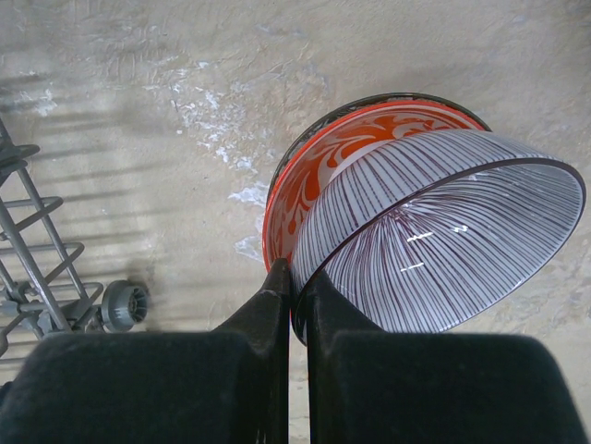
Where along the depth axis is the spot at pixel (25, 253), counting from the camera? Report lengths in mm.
162 millimetres

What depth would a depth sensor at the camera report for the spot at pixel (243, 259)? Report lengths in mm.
252 millimetres

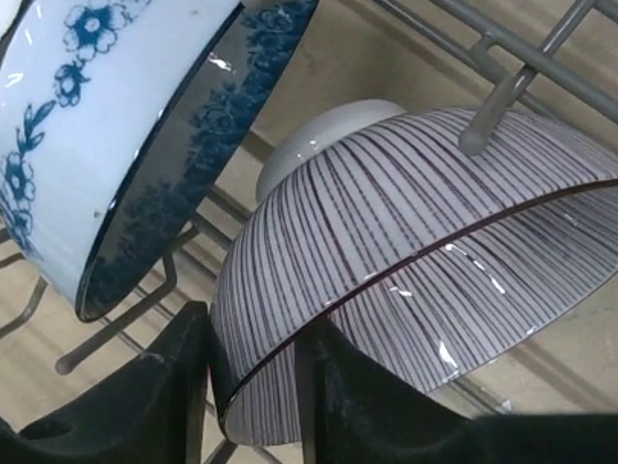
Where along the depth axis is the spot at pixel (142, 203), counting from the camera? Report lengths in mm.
196 millimetres

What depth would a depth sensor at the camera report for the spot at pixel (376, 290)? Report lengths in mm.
190 millimetres

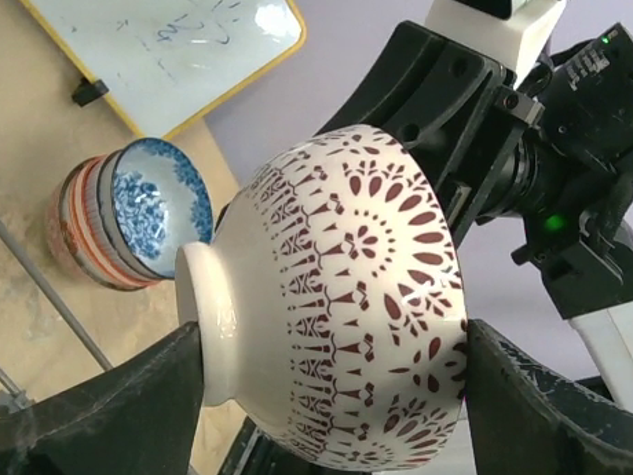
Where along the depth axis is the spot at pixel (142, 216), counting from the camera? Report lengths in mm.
490 millimetres

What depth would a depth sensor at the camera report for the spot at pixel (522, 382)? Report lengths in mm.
94 millimetres

